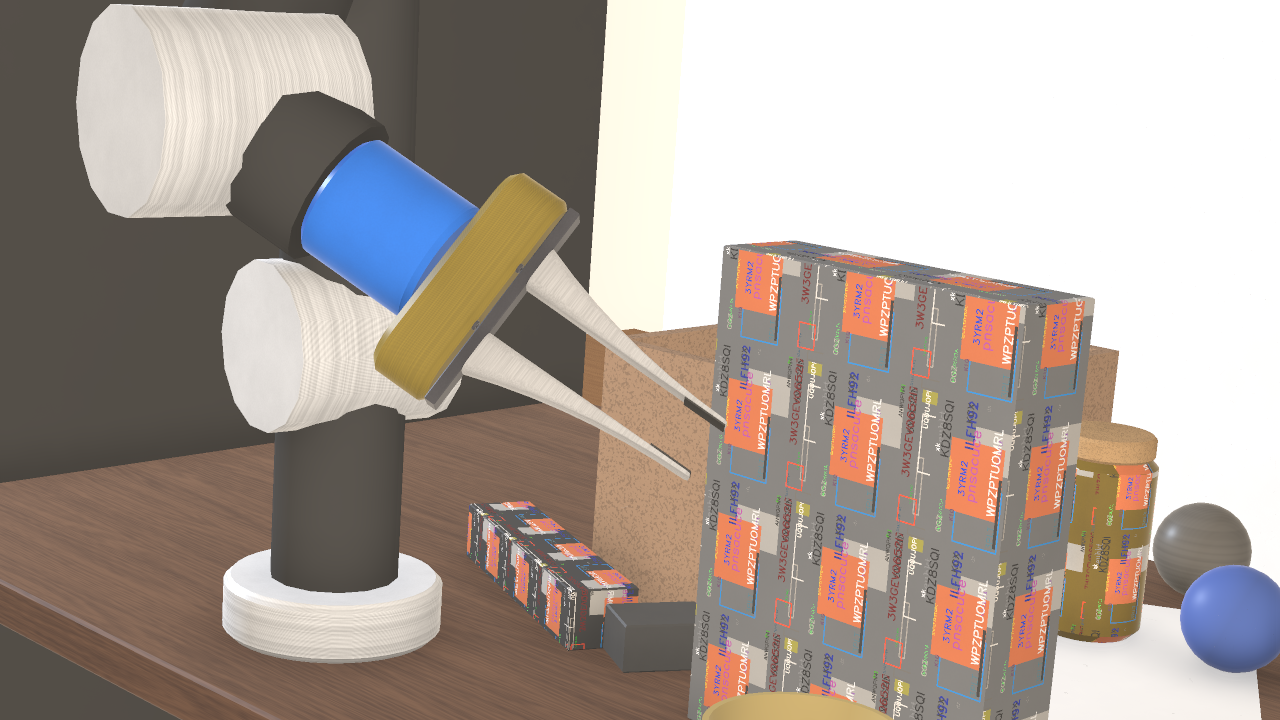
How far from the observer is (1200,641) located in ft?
4.12

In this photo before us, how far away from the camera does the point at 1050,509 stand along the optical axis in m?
0.99

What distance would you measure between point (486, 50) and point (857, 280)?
2.709 feet

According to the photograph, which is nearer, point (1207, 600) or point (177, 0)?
point (1207, 600)

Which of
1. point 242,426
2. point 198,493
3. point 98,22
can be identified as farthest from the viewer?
point 242,426

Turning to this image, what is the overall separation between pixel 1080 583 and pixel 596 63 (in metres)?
0.77

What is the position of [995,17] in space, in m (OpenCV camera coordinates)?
(0.301, -0.290, 1.730)

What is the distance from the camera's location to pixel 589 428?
1.81 metres

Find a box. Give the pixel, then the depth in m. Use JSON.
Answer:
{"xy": [887, 484], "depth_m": 1.015}

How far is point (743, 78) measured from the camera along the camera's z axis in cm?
193.0

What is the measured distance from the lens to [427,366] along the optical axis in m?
0.94

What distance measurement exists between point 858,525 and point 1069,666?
0.985 ft

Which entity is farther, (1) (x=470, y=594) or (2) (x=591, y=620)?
(1) (x=470, y=594)

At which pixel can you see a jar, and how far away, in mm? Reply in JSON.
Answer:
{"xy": [1109, 533], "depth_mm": 1294}

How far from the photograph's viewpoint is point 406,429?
5.782 feet

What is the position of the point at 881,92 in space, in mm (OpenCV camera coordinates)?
(215, -238, 1820)

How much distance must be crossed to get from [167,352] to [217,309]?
0.06 meters

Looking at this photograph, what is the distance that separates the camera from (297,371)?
114.2 cm

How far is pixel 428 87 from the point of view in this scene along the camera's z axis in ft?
5.69
